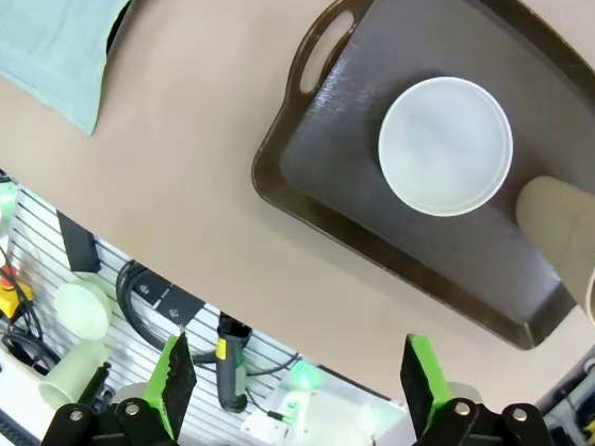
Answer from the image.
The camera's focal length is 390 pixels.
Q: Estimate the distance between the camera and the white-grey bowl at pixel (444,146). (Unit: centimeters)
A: The white-grey bowl at pixel (444,146) sits about 32.6 centimetres away.
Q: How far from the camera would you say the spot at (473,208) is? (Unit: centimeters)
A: It's roughly 32.4 centimetres from the lens.
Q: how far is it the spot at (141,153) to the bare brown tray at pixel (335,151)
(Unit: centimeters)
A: That's roughly 19.8 centimetres.
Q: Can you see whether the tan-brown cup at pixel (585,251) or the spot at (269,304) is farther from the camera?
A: The spot at (269,304) is the more distant one.
